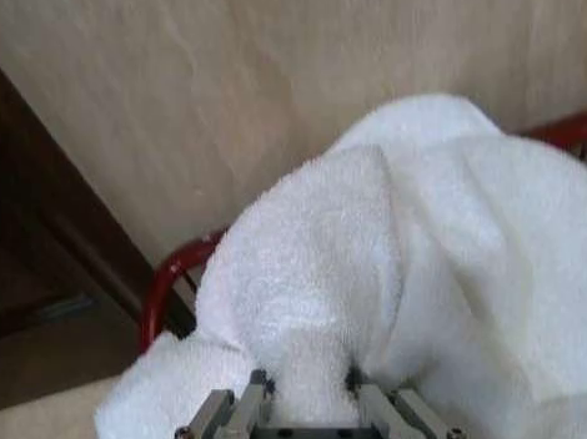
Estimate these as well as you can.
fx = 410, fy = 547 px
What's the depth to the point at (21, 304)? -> About 0.615 m.
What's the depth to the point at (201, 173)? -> About 0.338 m.
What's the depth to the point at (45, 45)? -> About 0.258 m.
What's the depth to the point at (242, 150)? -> About 0.329 m.
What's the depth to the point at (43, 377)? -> About 0.757 m.
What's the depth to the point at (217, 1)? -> About 0.257 m.
